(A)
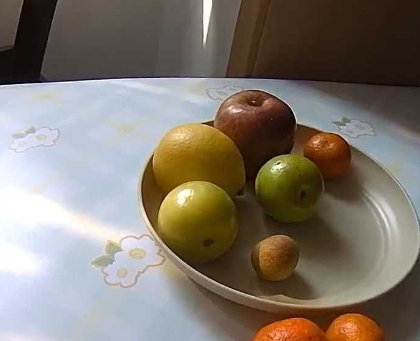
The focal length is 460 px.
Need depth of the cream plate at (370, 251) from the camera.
30.7 cm.
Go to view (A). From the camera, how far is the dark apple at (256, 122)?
32.3 cm.
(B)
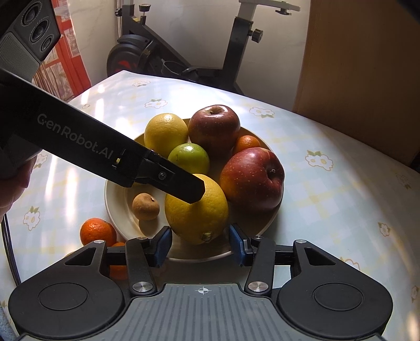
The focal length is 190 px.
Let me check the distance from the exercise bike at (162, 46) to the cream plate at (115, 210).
85.8 cm.
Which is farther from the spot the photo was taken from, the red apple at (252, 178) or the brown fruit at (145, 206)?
The brown fruit.
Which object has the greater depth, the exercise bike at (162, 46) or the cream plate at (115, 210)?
The exercise bike.
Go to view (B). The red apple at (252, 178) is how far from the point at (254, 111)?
21.8 cm.
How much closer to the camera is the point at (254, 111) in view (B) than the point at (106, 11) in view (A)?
75.4 cm.
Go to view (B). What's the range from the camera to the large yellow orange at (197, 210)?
12.5 cm.
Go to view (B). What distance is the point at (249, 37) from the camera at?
62.8 cm.
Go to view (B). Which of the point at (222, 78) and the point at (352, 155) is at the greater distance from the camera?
The point at (222, 78).
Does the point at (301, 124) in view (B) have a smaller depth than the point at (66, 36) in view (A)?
Yes.
